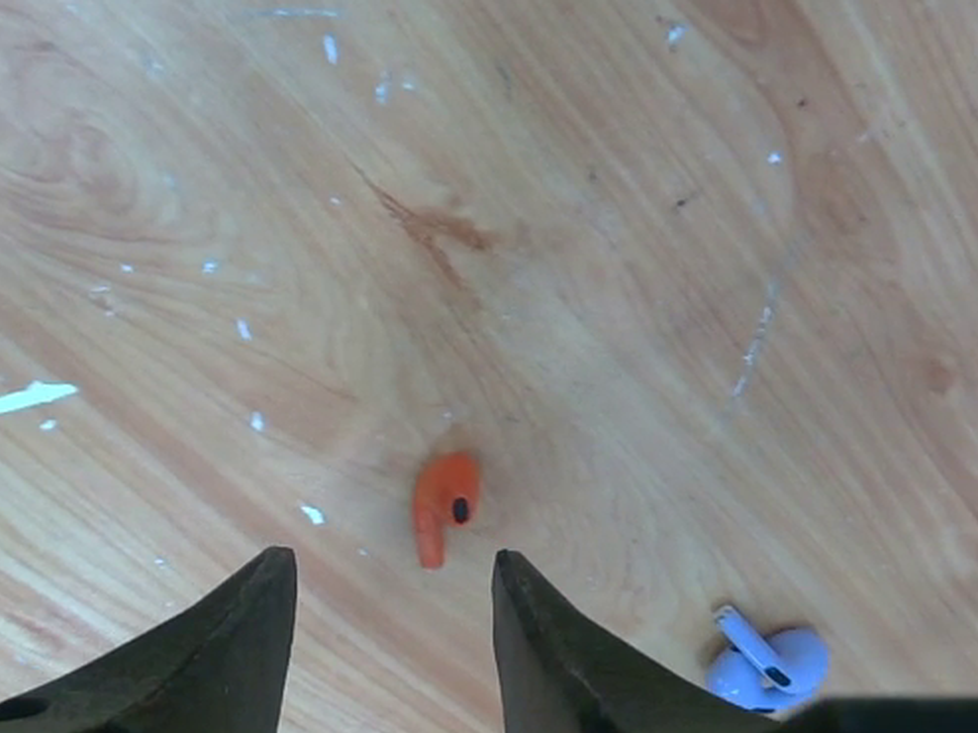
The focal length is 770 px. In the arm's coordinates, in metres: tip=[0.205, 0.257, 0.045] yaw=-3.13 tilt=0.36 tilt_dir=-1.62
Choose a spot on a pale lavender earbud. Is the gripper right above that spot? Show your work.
Pale lavender earbud: at (769, 674)
Spot straight below the gripper: (394, 487)
Error right in the image ≈ 0.093 m
Error up in the image ≈ -0.049 m
Image right, in the arm's axes = (cos(yaw), sin(yaw)) = (cos(-3.13), sin(-3.13)) = (-1.000, -0.012)
Image up, in the arm's axes = (-sin(yaw), cos(yaw)) = (0.012, -1.000)
Move = error right × image right + error up × image up = 0.093 × (-1.000, -0.012) + (-0.049) × (0.012, -1.000) = (-0.094, 0.048) m
Goal = tip + move = (0.205, 0.257) + (-0.094, 0.048) = (0.111, 0.305) m
Length of the move = √((-0.094)² + 0.048²) = 0.106 m
Lined up (within 0.02 m)? 0.106 ≥ 0.02, so no
